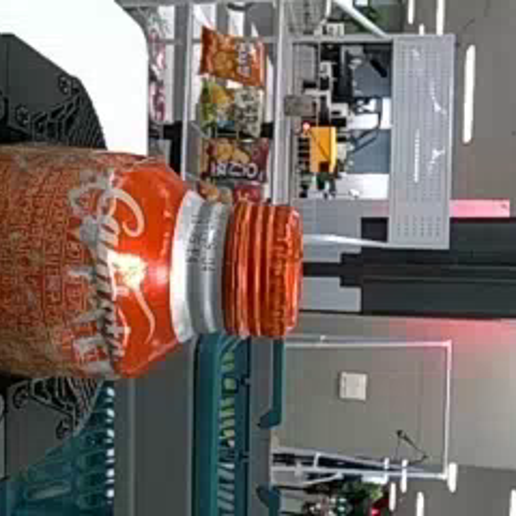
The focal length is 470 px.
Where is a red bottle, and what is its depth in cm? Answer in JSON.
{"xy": [69, 263], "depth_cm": 11.8}
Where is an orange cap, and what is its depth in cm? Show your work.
Position in the image: (263, 256)
Opposite edges: (224, 269), (299, 269)
Apparent size = 299 − 224 = 75 px
Real size ≈ 2.3 cm
Distance = focal length × real size / apparent size = 470 × 2.3 / 75 = 14.4 cm
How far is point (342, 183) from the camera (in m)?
8.426
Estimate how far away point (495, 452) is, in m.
2.190
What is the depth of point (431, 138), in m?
1.477
